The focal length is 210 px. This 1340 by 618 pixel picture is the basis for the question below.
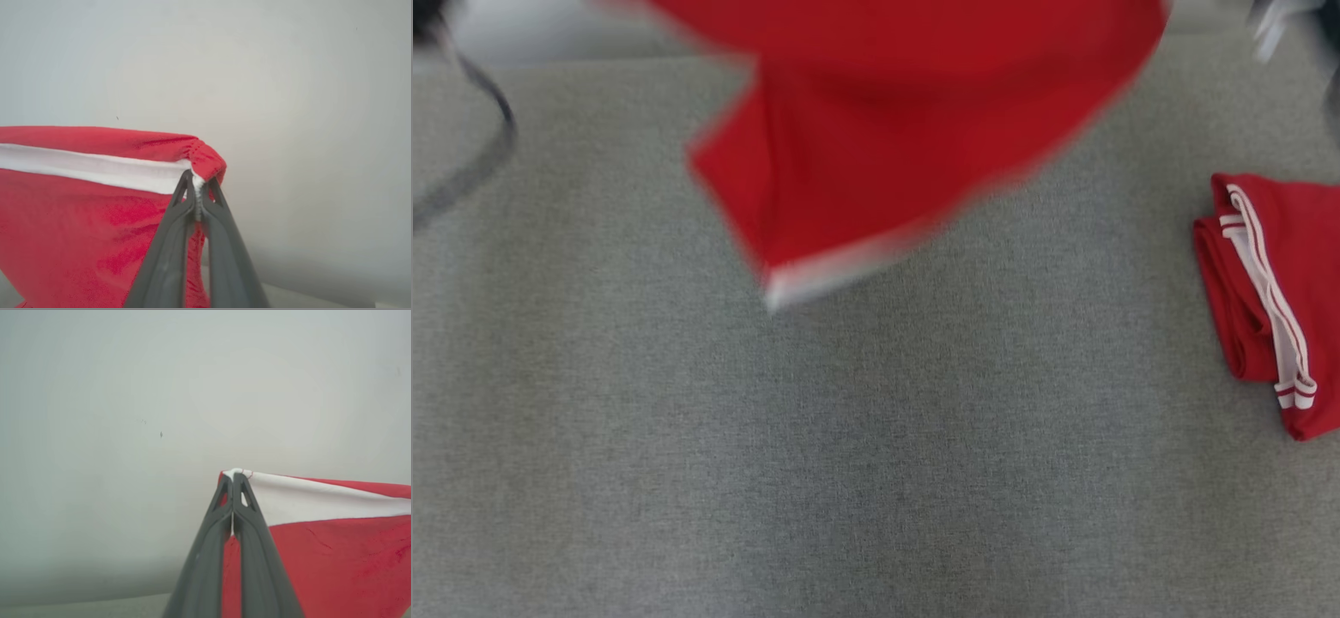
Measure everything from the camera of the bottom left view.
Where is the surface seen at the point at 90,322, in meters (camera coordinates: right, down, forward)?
(-0.139, -0.171, 0.258)

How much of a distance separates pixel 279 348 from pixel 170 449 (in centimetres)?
23.2

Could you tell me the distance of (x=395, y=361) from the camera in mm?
352

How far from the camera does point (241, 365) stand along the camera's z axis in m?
0.31

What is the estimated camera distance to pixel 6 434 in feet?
0.94

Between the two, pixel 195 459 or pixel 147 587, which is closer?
pixel 195 459

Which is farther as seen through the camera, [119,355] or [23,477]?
[23,477]

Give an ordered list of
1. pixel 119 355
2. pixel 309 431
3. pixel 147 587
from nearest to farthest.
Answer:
pixel 119 355, pixel 309 431, pixel 147 587

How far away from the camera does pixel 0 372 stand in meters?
0.26

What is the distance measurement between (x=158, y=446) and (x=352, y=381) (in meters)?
0.36

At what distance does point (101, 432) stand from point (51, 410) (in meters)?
0.06

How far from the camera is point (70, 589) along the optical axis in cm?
42.2

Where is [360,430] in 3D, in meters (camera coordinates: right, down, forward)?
(0.327, -0.072, 0.405)

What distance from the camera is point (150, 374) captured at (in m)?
0.29

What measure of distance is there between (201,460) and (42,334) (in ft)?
0.85

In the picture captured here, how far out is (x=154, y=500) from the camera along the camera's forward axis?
37.2 cm

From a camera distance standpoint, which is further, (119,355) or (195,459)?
(195,459)

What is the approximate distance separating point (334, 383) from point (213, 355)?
0.733ft

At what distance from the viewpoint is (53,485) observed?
0.33 meters

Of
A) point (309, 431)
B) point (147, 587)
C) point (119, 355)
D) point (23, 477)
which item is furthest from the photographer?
point (147, 587)

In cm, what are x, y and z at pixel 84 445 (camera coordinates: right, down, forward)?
(-17.0, -2.7, 31.1)

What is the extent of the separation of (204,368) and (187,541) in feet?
1.06

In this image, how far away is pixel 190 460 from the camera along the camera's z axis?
1.163 ft
